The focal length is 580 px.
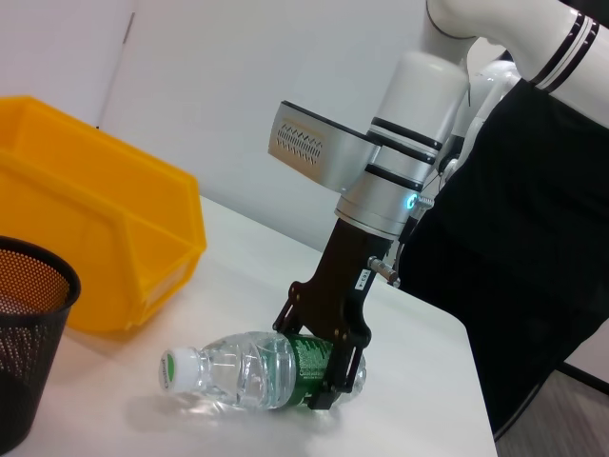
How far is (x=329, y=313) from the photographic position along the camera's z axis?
0.464 m

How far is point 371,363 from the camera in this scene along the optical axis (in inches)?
24.04

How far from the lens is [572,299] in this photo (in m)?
0.971

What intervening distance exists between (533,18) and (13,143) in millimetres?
456

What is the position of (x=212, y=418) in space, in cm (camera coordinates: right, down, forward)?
(-6.4, 14.0, 43.6)

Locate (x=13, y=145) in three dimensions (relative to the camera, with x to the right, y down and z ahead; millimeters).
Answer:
(-265, -80, 545)

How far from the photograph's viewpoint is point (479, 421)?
0.597 metres

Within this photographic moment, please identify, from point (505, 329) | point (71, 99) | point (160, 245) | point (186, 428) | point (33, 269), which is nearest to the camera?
point (33, 269)

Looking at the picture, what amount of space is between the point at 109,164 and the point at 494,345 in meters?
0.790

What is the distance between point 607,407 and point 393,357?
246.9 cm

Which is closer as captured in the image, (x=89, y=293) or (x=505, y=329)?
(x=89, y=293)

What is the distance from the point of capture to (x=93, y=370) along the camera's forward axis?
1.411ft

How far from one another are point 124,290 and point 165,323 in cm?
9.7

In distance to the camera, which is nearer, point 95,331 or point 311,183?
point 95,331

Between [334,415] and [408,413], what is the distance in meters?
0.092

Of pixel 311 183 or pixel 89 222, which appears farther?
pixel 311 183

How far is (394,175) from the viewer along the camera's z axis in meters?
0.427

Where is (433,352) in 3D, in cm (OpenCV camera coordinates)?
(16.2, 14.6, 69.6)

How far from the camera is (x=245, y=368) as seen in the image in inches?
17.28

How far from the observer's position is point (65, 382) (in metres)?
0.408

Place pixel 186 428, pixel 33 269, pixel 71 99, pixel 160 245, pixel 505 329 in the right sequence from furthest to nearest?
pixel 505 329 > pixel 71 99 > pixel 160 245 > pixel 186 428 > pixel 33 269

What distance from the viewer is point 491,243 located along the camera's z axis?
99.4 cm

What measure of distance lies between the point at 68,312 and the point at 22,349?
29 millimetres
